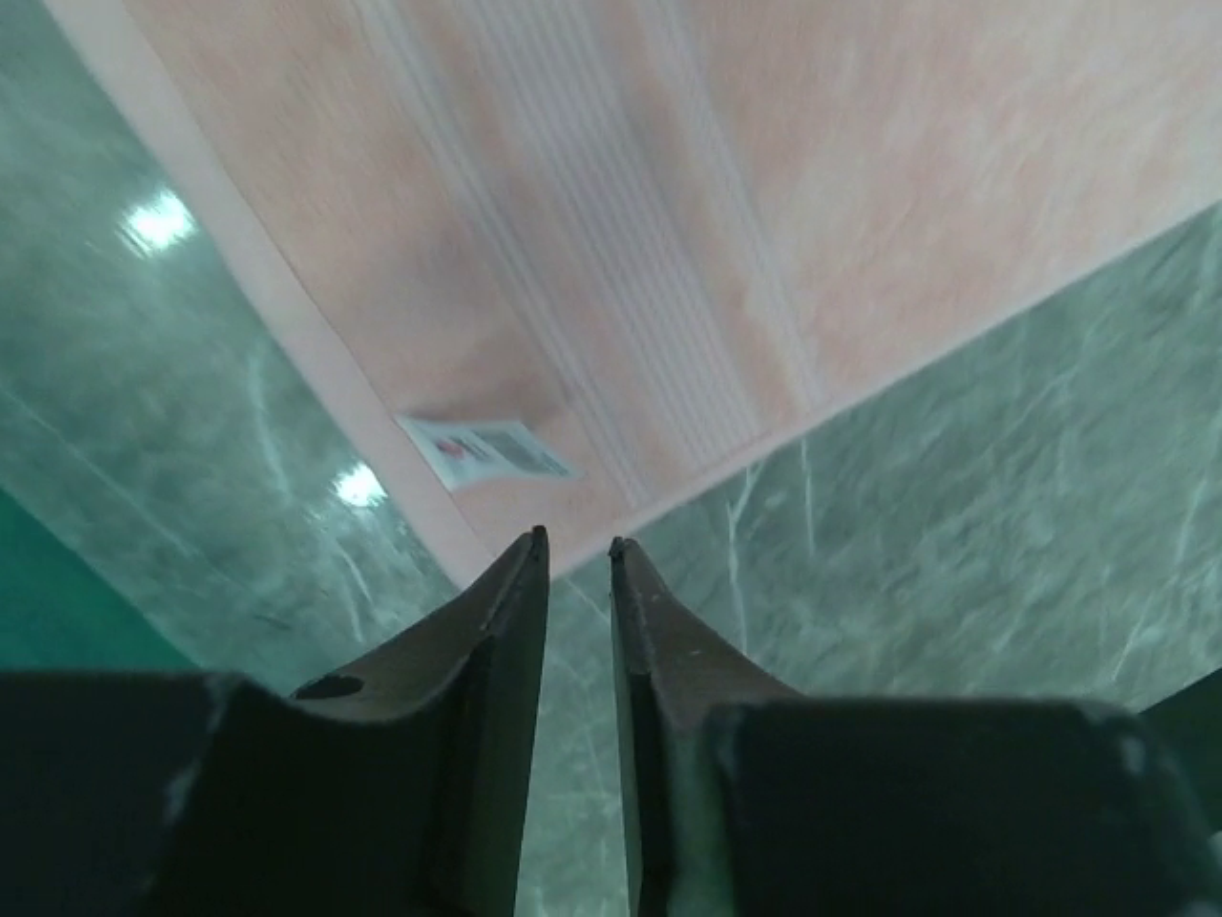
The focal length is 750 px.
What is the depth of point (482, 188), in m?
0.201
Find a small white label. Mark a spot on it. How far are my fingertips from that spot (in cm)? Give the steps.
Where the fingertips would meet: pixel (578, 552), depth ≈ 14.9 cm
Small white label: pixel (468, 453), depth ≈ 23.1 cm
Ahead = object depth − fingertip depth = 23.1 − 14.9 = 8.2 cm
Right of the fingertips ≈ -3.7 cm
Down from the fingertips ≈ -2.1 cm
Straight-line distance = √(ahead² + right² + down²) = √(8.2² + (-3.7)² + (-2.1)²) = 9.2 cm
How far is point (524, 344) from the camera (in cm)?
22.0
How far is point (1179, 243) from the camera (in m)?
0.254
